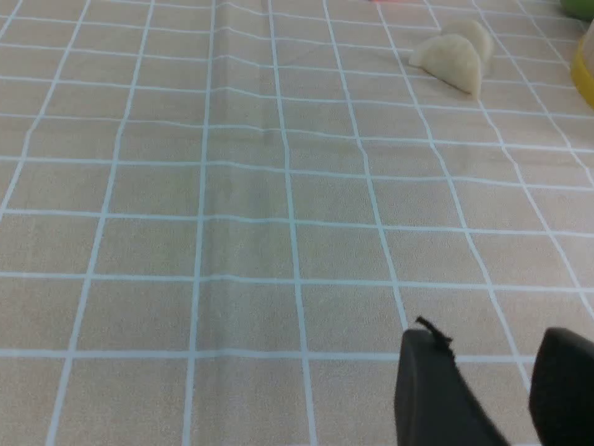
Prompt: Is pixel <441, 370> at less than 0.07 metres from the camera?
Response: No.

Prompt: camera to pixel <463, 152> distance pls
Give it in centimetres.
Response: Roughly 36 centimetres.

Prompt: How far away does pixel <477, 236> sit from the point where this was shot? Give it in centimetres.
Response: Roughly 30 centimetres.

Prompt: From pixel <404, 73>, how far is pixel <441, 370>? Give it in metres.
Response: Roughly 0.35 metres.

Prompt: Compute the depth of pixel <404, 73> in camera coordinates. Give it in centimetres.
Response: Roughly 42 centimetres.

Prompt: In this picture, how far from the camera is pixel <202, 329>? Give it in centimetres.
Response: Roughly 24 centimetres.

